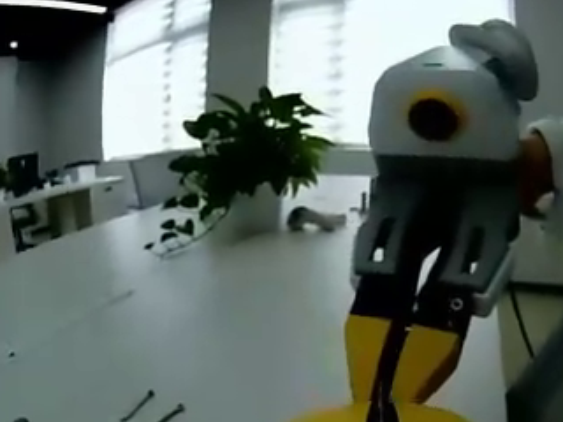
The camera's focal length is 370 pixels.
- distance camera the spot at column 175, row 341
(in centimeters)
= 44
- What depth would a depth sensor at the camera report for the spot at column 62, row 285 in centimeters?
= 65
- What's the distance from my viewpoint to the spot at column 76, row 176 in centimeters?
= 344
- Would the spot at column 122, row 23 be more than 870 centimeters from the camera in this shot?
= Nope
